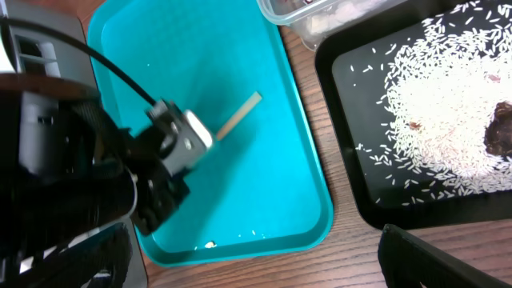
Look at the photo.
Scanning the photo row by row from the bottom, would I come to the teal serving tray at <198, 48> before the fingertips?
no
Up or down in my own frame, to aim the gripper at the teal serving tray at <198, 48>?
up
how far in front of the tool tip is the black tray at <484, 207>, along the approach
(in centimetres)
11.0 cm
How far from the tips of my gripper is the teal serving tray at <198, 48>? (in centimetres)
30.8 cm
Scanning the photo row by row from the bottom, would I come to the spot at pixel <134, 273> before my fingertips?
yes
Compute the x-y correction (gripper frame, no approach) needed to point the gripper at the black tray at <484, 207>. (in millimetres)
right 200 mm / down 73 mm
